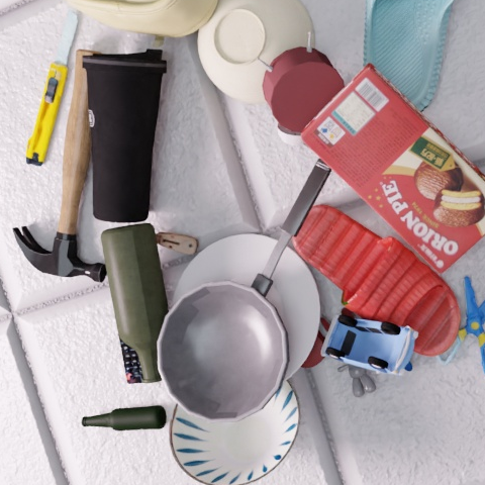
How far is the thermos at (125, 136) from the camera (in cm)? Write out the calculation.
Edges: (124, 53), (135, 223)
True size across the view ≈ 21.9 cm
Size in pixels = sqrt((135 - 124)^2 + (223 - 53)^2) = 170 px
Focal length ≈ 930 px
Depth = focal length * true size / size in pixels = 930 * 21.9 / 170 = 119.8 cm
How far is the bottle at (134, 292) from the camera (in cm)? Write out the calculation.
Edges: (125, 226), (154, 382)
True size across the view ≈ 20.8 cm
Size in pixels = sqrt((154 - 125)^2 + (382 - 226)^2) = 159 px
Depth = focal length * true size / size in pixels = 930 * 20.8 / 159 = 121.7 cm
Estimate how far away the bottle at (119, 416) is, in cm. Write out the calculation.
Edges: (81, 421), (167, 416)
True size across the view ≈ 12.0 cm
Size in pixels = sqrt((167 - 81)^2 + (421 - 416)^2) = 86 px
Depth = focal length * true size / size in pixels = 930 * 12.0 / 86 = 129.8 cm
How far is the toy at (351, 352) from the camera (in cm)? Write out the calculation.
Edges: (354, 315), (355, 396)
True size across the view ≈ 10.3 cm
Size in pixels = sqrt((355 - 354)^2 + (396 - 315)^2) = 81 px
Depth = focal length * true size / size in pixels = 930 * 10.3 / 81 = 118.3 cm
